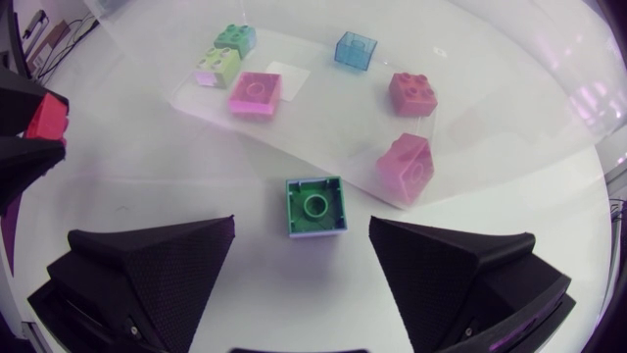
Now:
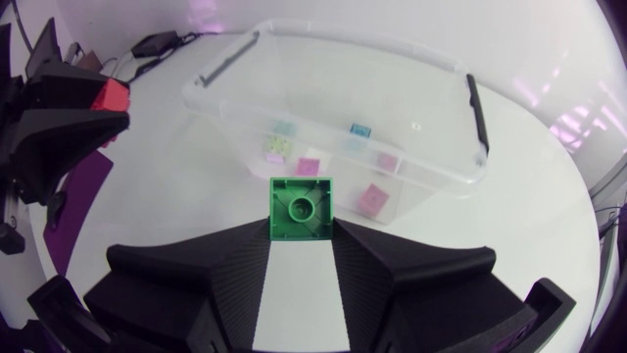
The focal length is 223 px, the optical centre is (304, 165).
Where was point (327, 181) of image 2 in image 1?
moved
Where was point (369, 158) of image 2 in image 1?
moved
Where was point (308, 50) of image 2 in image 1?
out of view
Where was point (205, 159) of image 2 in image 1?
[123, 97]
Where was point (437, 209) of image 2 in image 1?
[488, 173]
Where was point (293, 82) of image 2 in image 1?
out of view
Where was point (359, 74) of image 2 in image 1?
out of view
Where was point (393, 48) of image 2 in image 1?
out of view
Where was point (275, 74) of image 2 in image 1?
out of view
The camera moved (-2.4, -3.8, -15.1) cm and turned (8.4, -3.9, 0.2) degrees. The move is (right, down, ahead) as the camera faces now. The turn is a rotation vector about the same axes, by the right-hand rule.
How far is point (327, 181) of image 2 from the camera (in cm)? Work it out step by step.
Match in image 1: it moved, so can't triangulate
Estimated depth ≈ 11.2 cm
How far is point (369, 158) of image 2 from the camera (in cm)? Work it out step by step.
Match in image 1: it moved, so can't triangulate
Estimated depth ≈ 13.7 cm
